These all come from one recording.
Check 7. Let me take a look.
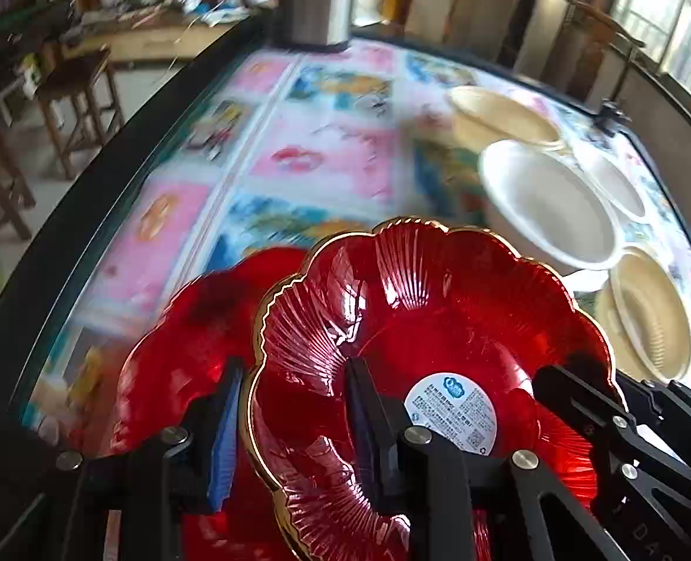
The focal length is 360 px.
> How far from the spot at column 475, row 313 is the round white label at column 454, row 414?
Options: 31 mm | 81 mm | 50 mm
50 mm
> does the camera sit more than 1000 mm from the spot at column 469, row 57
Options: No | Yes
No
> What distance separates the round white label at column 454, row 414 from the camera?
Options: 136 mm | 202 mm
136 mm
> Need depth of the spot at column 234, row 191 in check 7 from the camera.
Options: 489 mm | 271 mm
271 mm
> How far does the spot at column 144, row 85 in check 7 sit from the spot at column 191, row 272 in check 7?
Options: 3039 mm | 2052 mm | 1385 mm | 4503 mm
2052 mm
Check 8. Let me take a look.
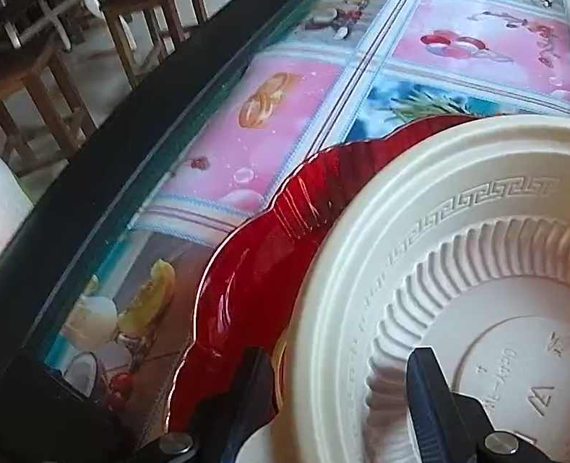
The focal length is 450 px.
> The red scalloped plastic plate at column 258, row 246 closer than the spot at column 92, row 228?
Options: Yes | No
Yes
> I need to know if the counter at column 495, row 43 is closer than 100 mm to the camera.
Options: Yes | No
No
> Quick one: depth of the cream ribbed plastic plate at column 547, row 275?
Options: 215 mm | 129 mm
129 mm
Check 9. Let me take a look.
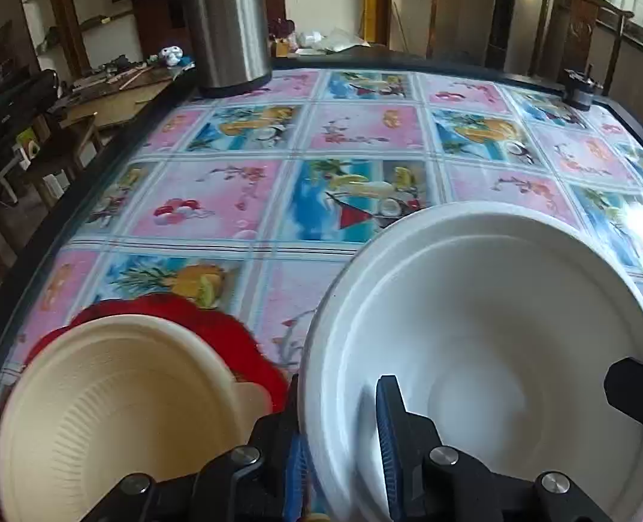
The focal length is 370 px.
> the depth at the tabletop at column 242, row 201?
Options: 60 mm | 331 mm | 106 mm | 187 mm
331 mm
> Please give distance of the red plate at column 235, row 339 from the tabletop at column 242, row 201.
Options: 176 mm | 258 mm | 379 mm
176 mm
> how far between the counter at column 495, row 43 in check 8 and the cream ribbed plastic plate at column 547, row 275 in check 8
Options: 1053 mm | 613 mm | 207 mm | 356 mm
207 mm
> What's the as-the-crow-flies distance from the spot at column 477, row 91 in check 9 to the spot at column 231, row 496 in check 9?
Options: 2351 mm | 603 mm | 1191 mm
603 mm
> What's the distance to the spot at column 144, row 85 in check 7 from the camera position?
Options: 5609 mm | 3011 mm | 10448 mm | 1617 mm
1617 mm
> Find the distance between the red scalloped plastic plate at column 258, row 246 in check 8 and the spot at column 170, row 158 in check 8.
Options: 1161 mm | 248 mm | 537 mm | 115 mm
115 mm
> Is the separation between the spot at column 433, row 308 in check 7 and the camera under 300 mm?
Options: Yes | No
Yes
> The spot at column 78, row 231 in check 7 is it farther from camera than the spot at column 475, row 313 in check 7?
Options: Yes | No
Yes
